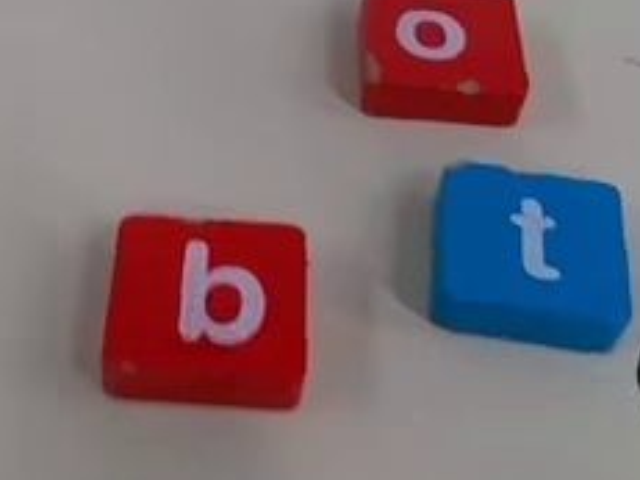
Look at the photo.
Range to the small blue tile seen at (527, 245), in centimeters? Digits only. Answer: 18.5
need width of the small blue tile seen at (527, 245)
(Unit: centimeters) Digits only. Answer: 3.2
